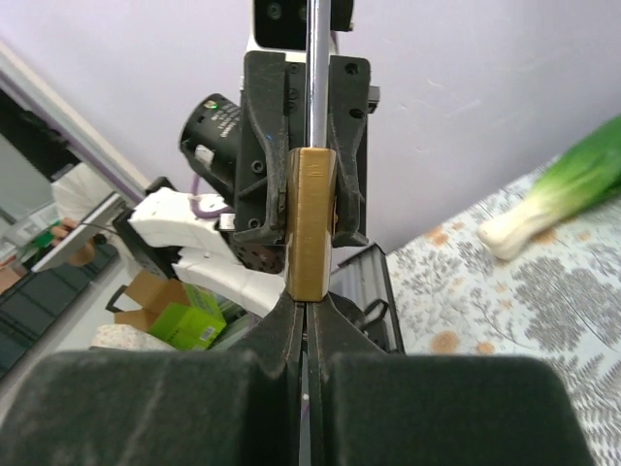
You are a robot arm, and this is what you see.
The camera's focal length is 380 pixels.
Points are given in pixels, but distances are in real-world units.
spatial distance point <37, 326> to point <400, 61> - 2268 mm
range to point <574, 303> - 417 mm
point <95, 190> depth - 919 mm
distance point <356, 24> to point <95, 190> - 714 mm
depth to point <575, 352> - 378 mm
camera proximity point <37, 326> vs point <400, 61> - point <400, 61>
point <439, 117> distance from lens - 650 mm
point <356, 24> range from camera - 588 mm
